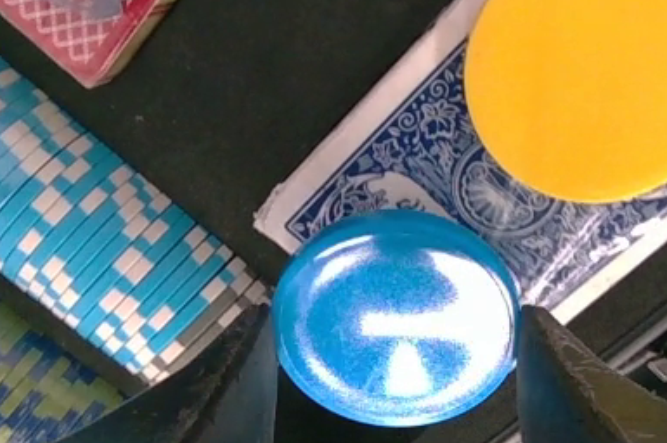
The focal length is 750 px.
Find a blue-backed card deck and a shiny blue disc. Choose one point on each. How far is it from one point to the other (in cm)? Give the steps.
Blue-backed card deck: at (418, 147), depth ~ 14.9 cm
Shiny blue disc: at (397, 317), depth ~ 14.3 cm
Difference across the image ~ 3.3 cm
Depth difference = 14.9 - 14.3 = 0.6 cm
Total distance = sqrt(difference across the image**2 + depth difference**2) = sqrt(3.3**2 + 0.6**2) = 3.4 cm
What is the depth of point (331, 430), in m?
0.197
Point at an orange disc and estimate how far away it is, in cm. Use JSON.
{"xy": [605, 63], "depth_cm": 13.4}
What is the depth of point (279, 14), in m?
0.148
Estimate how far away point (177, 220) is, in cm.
16.4
